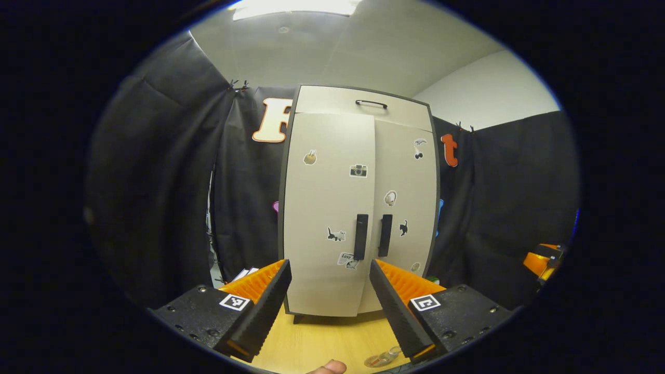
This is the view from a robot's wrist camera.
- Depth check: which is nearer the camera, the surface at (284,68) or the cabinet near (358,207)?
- The cabinet near (358,207).
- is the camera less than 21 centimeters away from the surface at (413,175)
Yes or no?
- No.
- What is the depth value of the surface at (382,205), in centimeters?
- ~45.0 centimeters.
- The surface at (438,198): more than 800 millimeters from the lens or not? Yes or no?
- No.
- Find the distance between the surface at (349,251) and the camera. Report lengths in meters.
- ~0.420 meters.
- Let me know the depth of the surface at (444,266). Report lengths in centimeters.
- ~72.4 centimeters.
